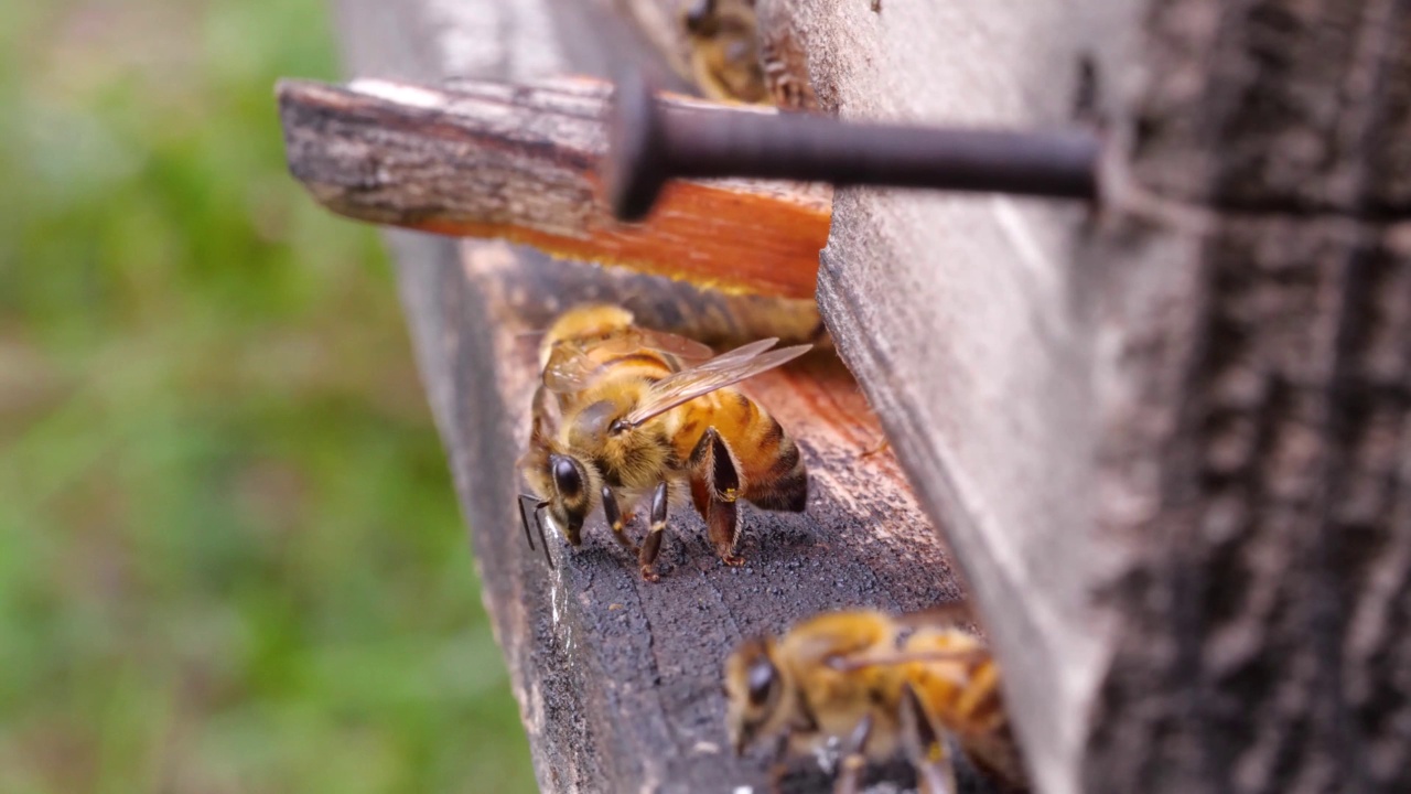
Please work out how wide the wooden plank seen at [539, 180] is. I need it in inches. Number only.
0.3
The bee on wooden surface seen at [654, 430] to the wooden plank seen at [539, 180], how far in inches? Number only.
0.5
how far away is the wooden plank seen at [539, 180] from the camera in this shot
I need it in inches. Number only.
3.8
So how far away from us is the bee on wooden surface seen at [654, 430] in this picture in inches? Number only.
3.7
